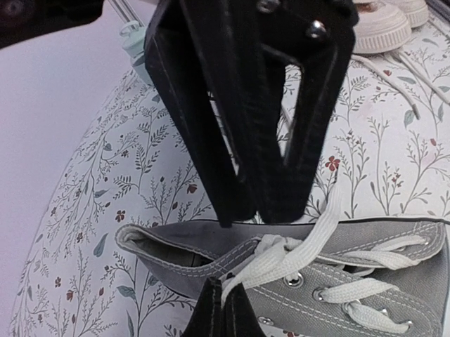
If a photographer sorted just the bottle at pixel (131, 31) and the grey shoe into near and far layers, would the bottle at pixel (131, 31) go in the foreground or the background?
The background.
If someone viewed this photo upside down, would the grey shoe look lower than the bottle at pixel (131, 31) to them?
No.
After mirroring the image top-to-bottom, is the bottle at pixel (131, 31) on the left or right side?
Left.
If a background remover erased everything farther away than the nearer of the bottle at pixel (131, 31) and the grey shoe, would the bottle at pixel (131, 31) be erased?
Yes.
